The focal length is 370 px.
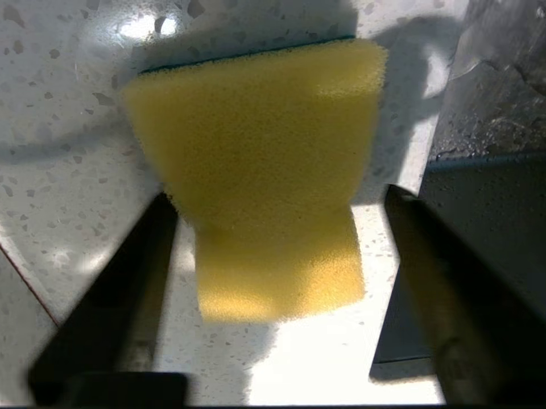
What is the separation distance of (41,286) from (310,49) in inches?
5.26

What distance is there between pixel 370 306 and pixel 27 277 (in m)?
0.150

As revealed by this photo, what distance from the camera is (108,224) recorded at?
127 mm

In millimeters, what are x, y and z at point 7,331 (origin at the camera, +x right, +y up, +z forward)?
(-95, -46, 125)

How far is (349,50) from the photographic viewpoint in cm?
8.5

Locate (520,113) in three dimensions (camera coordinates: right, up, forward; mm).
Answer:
(248, 92, 378)

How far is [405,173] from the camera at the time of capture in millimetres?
130

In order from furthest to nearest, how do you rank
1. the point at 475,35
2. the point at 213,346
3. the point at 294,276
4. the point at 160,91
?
the point at 475,35 > the point at 213,346 > the point at 294,276 > the point at 160,91

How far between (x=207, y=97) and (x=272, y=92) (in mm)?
15

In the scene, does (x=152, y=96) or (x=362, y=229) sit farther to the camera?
(x=362, y=229)

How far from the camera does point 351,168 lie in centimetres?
9.9

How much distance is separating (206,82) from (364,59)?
3.6 centimetres

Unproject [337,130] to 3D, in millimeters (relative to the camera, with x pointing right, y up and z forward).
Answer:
(16, 18, 92)

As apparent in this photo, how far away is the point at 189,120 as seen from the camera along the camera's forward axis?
8.6 cm

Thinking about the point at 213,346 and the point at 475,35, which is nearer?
the point at 213,346

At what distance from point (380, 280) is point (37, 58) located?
0.151m

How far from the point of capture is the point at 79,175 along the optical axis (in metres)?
0.114

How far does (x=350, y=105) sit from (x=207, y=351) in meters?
0.149

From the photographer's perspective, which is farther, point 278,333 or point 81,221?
point 278,333

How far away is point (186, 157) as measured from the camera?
0.297 ft

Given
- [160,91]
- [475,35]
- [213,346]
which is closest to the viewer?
[160,91]

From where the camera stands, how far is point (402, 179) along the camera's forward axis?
131 millimetres

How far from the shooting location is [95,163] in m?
0.112
